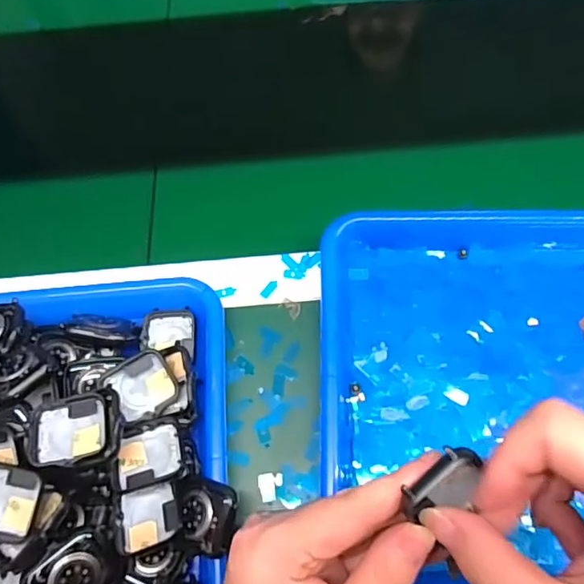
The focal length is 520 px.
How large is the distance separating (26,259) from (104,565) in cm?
86.6

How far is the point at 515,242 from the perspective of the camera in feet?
1.272

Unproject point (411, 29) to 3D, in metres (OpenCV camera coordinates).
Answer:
(0.248, -0.546, 1.060)

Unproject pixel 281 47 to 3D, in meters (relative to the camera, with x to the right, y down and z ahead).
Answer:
(-0.021, -0.503, 1.050)

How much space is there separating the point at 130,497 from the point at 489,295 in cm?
27.1

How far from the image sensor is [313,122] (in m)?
1.114

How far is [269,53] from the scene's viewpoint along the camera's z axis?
1.051 meters

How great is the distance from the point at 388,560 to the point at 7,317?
0.918 ft

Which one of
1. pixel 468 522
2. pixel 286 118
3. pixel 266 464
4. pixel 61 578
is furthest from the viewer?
pixel 286 118

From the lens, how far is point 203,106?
108.3cm

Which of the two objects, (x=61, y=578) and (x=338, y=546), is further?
(x=61, y=578)

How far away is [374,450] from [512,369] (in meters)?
0.108

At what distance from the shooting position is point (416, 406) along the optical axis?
33.9cm

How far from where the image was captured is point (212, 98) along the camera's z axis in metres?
1.080

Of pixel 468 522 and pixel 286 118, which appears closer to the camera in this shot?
pixel 468 522

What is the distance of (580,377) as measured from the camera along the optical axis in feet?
1.133

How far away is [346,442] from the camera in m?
0.328

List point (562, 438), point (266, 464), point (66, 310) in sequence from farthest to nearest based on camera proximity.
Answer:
point (66, 310) > point (266, 464) > point (562, 438)

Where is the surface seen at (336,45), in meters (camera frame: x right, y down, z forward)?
(0.091, -0.508, 1.050)

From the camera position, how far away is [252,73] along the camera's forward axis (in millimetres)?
1064

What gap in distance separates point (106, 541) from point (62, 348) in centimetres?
12.2

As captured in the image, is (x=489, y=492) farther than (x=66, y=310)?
No

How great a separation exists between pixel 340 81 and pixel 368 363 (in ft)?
2.874
